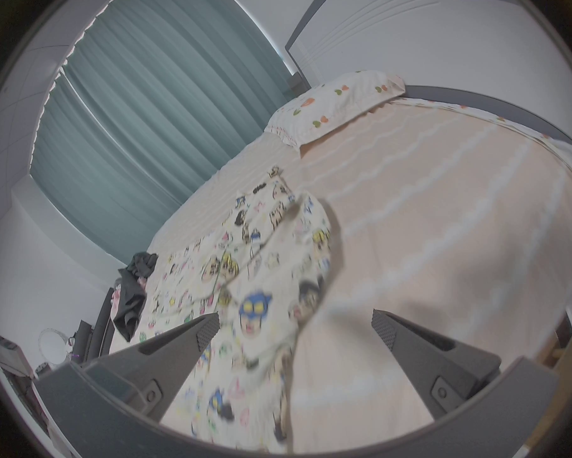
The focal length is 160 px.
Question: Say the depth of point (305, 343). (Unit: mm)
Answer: Close to 138 millimetres.

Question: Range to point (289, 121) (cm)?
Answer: The camera is 45.3 centimetres from point (289, 121).

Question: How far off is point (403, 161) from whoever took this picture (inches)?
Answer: The depth is 8.2 inches.

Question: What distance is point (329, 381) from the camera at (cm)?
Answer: Estimated at 10.5 centimetres.

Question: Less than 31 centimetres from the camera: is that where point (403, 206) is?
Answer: Yes

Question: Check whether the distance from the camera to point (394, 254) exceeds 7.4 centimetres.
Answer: Yes

